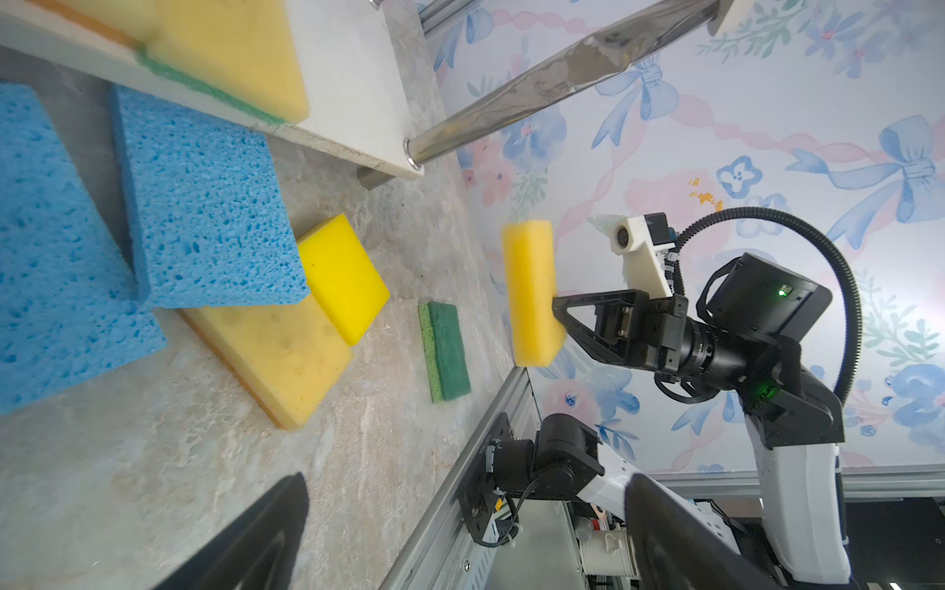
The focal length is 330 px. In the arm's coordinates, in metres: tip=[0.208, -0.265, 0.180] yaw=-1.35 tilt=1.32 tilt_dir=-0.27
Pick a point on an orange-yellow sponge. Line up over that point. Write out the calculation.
Orange-yellow sponge: pixel (526, 238)
Where the gripper would land: (158, 510)
Gap right in the image ≈ 0.108 m
Gap up in the image ≈ 0.176 m
Image right, in the arm's axes = (cos(yaw), sin(yaw)) = (cos(-1.35), sin(-1.35)) = (0.219, -0.976)
Image up, in the arm's axes = (-sin(yaw), cos(yaw)) = (0.976, 0.219)
Move = gap right × image right + gap up × image up = 0.108 × (0.219, -0.976) + 0.176 × (0.976, 0.219) = (0.195, -0.067) m
Target = tip + move = (0.208, -0.265) + (0.195, -0.067) = (0.403, -0.332) m
Length of the move = √(0.195² + (-0.067)²) = 0.206 m
Already lined up (within 0.02 m)? 0.206 ≥ 0.02, so no
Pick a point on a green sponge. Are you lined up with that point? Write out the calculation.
Green sponge: pixel (444, 353)
Where the gripper would land: (158, 510)
Gap right in the image ≈ 0.227 m
Gap up in the image ≈ 0.160 m
Image right, in the arm's axes = (cos(yaw), sin(yaw)) = (cos(-1.35), sin(-1.35)) = (0.219, -0.976)
Image up, in the arm's axes = (-sin(yaw), cos(yaw)) = (0.976, 0.219)
Move = gap right × image right + gap up × image up = 0.227 × (0.219, -0.976) + 0.160 × (0.976, 0.219) = (0.206, -0.187) m
Target = tip + move = (0.208, -0.265) + (0.206, -0.187) = (0.414, -0.452) m
Length of the move = √(0.206² + (-0.187)²) = 0.278 m
Lined up (within 0.02 m)? 0.278 ≥ 0.02, so no
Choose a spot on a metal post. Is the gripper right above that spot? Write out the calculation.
Metal post: pixel (635, 38)
Where the gripper would land: (158, 510)
Gap right in the image ≈ 0.074 m
Gap up in the image ≈ 0.293 m
Image right, in the arm's axes = (cos(yaw), sin(yaw)) = (cos(-1.35), sin(-1.35)) = (0.219, -0.976)
Image up, in the arm's axes = (-sin(yaw), cos(yaw)) = (0.976, 0.219)
Move = gap right × image right + gap up × image up = 0.074 × (0.219, -0.976) + 0.293 × (0.976, 0.219) = (0.302, -0.008) m
Target = tip + move = (0.208, -0.265) + (0.302, -0.008) = (0.510, -0.273) m
Length of the move = √(0.302² + (-0.008)²) = 0.302 m
Lined up (within 0.02 m)? 0.302 ≥ 0.02, so no
